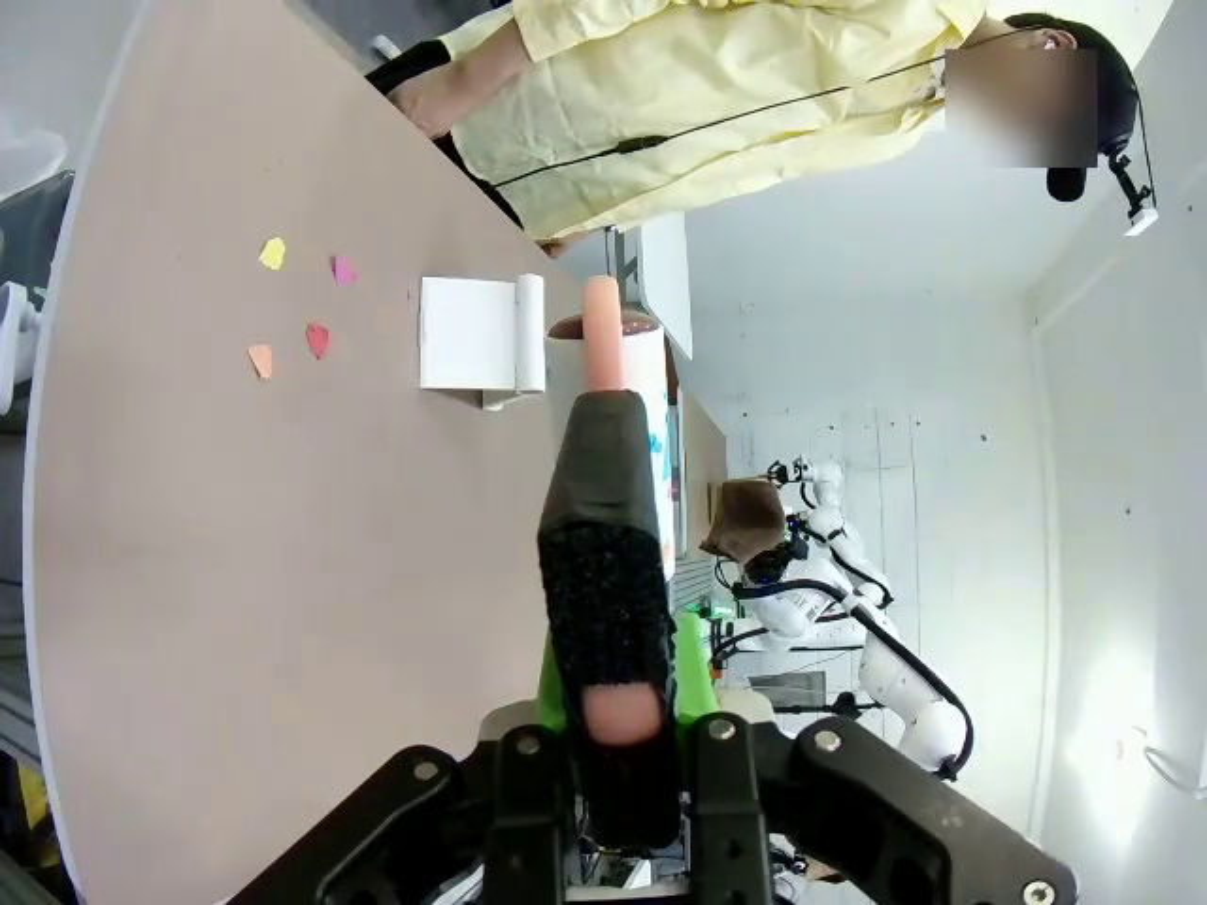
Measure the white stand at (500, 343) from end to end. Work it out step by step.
Real span ~ 10.9 cm
Opposite edges: (421, 343), (544, 343)
Apparent span = 544 - 421 = 123 px
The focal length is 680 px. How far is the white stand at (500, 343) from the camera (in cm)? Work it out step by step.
Depth = focal length * real span / apparent span = 680 * 10.9 / 123 = 60.3 cm
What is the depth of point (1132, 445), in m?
2.369
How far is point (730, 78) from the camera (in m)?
0.711
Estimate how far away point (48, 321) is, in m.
0.238
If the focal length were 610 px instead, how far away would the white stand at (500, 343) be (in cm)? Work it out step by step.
Depth = focal length * real span / apparent span = 610 * 10.9 / 123 = 54.1 cm
